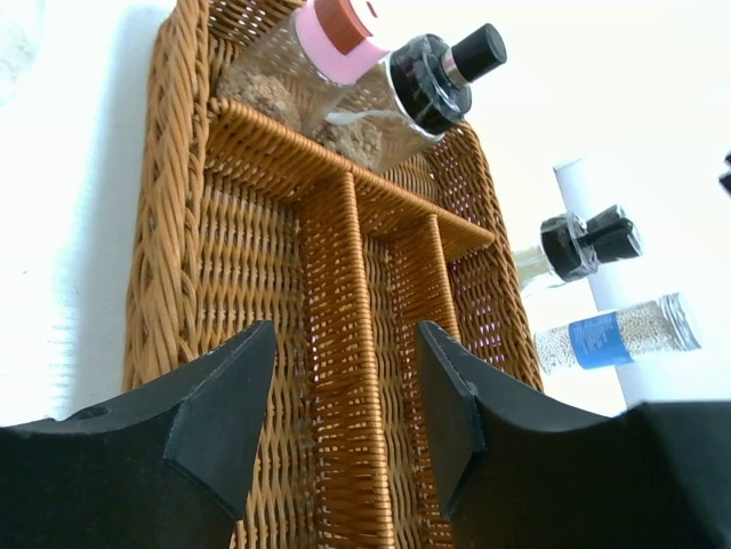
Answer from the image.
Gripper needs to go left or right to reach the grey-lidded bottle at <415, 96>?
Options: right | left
right
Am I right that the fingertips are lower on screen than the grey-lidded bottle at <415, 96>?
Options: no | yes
yes
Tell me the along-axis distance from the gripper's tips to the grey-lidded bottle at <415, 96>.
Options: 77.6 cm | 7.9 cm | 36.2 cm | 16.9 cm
16.9 cm
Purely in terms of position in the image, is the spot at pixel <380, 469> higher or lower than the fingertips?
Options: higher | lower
lower
